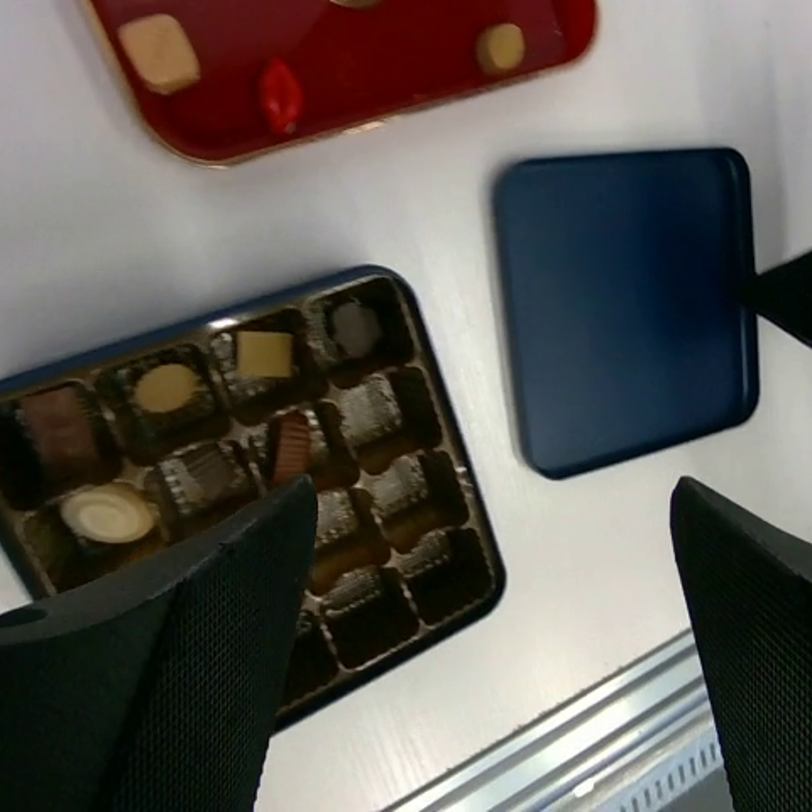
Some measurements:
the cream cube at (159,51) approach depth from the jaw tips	209 mm
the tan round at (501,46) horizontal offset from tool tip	right: 3 mm
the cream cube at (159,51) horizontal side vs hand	left
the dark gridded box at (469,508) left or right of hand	left
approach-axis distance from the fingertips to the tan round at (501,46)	275 mm
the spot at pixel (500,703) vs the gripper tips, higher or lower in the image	lower
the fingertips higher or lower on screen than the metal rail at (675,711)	higher
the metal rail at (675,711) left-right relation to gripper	right
